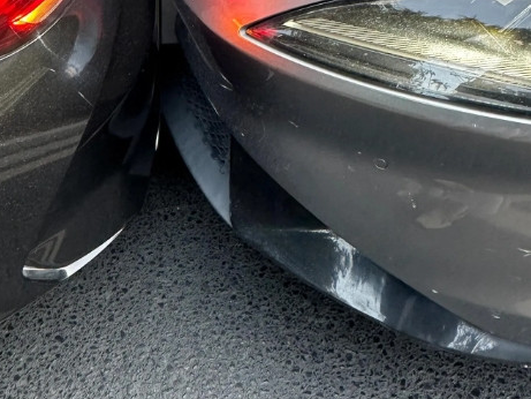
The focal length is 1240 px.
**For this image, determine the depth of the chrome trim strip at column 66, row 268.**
5.0 feet

